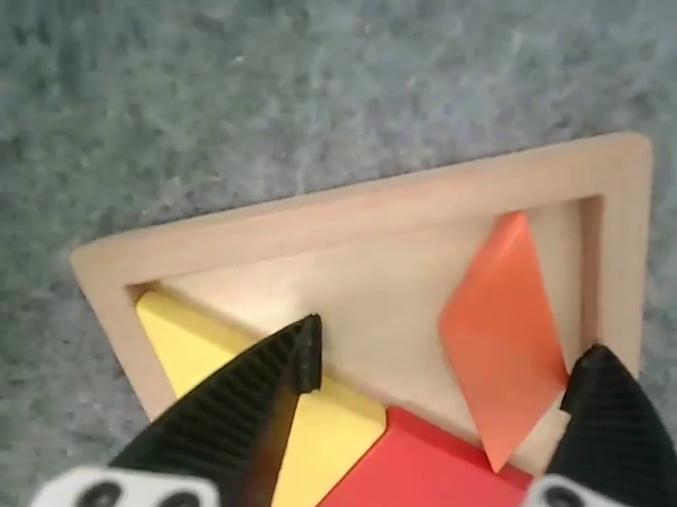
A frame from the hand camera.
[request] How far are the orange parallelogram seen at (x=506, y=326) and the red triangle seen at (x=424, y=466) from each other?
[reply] about 5.6 cm
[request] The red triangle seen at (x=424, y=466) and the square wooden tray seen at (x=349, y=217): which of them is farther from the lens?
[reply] the red triangle
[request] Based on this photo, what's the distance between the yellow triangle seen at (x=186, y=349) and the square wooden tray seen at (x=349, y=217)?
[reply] about 5.8 cm
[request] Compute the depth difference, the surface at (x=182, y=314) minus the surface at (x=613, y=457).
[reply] about 5.0 cm
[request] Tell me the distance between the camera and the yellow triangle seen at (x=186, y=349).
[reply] about 13.1 cm
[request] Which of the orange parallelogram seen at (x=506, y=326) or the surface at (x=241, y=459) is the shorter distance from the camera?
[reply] the surface at (x=241, y=459)
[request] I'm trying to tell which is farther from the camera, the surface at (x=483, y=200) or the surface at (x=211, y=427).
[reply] the surface at (x=483, y=200)
